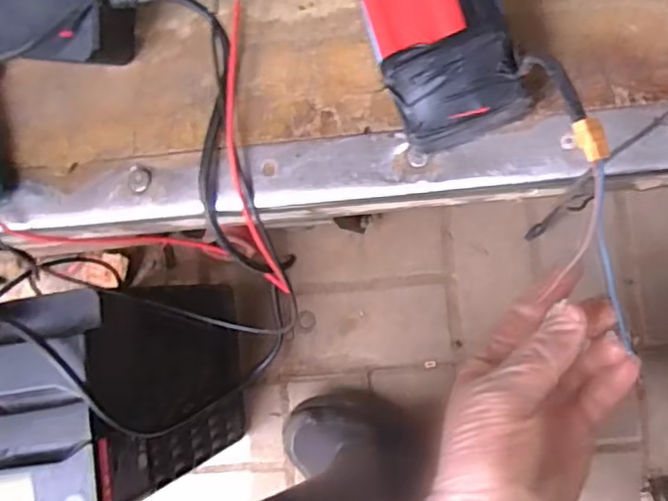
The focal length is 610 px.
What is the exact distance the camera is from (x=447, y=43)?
324 millimetres

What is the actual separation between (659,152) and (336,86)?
0.213m

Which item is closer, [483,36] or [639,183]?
[483,36]

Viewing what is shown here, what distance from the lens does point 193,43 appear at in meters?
0.440

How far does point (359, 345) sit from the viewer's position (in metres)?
0.716

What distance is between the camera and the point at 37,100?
1.519 ft

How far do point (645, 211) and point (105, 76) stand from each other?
525 millimetres

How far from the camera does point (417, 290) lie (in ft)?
2.290

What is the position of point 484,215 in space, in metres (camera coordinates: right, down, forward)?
(0.172, -0.040, 0.664)

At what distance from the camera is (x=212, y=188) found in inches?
16.92

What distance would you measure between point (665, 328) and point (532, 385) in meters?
0.435

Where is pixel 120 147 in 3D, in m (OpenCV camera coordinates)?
(-0.141, -0.072, 0.445)

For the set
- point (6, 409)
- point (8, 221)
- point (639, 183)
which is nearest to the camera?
point (639, 183)

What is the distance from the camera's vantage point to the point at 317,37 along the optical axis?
0.414 m

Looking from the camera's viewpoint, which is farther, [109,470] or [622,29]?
[109,470]

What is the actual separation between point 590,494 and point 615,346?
0.423m

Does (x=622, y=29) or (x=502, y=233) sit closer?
(x=622, y=29)

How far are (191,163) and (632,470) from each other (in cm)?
54.0

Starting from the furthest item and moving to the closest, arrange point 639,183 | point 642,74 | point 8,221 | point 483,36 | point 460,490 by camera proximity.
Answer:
1. point 8,221
2. point 639,183
3. point 642,74
4. point 483,36
5. point 460,490

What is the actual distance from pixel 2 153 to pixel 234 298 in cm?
33.1

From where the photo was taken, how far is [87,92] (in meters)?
0.458

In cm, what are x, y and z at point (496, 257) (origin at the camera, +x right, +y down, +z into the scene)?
(18.5, 0.8, 66.4)

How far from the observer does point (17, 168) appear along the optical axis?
0.475 metres
